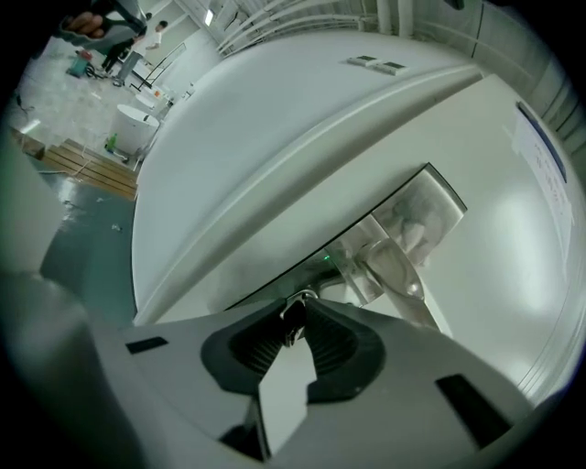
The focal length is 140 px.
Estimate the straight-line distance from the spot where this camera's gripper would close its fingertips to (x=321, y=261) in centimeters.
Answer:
5.0

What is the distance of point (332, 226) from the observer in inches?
5.63

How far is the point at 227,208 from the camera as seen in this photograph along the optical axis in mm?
234

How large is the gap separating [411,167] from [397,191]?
0.145 ft

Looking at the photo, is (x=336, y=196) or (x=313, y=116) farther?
(x=313, y=116)

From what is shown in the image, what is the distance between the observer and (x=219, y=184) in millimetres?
289

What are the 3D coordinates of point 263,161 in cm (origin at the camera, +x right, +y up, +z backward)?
(-6.0, 13.7, -25.2)

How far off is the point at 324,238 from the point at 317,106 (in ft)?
1.014

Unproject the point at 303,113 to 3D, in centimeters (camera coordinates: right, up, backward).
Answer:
(2.2, 26.7, -25.6)

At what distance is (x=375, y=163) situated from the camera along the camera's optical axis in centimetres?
13.9

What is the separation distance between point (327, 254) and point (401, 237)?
0.245ft

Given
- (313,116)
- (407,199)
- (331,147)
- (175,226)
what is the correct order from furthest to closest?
(175,226) > (313,116) > (331,147) > (407,199)

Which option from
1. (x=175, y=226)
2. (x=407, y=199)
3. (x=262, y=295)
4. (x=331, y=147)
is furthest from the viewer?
(x=175, y=226)

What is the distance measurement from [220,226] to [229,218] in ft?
0.082

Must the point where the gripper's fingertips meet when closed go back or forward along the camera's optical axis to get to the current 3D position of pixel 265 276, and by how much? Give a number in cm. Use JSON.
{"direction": "forward", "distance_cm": 5.0}

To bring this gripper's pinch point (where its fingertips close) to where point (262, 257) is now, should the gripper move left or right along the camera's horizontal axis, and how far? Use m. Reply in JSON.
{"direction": "left", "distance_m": 0.031}

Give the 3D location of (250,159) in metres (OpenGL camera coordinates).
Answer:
(-0.092, 0.153, -0.269)

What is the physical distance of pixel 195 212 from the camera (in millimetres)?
300

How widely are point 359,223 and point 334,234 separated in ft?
0.090

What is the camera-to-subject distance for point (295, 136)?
24.2 centimetres

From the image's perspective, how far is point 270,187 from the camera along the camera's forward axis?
0.210 m

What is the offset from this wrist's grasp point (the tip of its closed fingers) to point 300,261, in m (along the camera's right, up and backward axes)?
(0.015, 0.021, -0.039)

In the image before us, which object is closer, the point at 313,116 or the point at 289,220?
the point at 289,220

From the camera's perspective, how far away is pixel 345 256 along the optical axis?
0.125 m

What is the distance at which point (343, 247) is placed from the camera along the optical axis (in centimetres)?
12.8

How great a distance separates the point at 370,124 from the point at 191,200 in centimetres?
44.0

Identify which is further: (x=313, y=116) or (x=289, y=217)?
(x=313, y=116)
